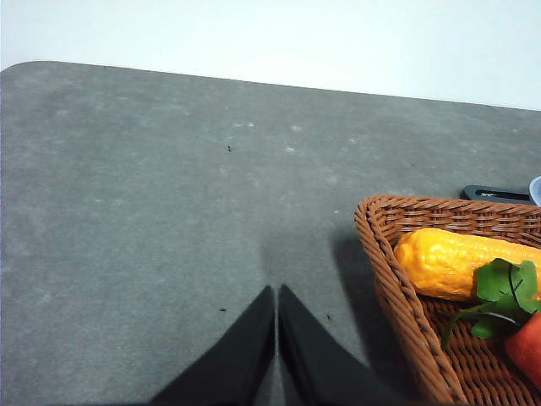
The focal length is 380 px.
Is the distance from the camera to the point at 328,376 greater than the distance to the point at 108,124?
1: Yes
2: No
2: No
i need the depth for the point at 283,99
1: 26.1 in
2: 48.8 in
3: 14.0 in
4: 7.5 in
1: 26.1 in
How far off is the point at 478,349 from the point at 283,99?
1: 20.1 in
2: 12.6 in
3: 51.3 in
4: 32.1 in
1: 20.1 in
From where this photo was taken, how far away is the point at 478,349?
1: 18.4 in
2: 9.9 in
2: 9.9 in
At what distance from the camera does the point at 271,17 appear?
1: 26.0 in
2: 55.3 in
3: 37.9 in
1: 26.0 in
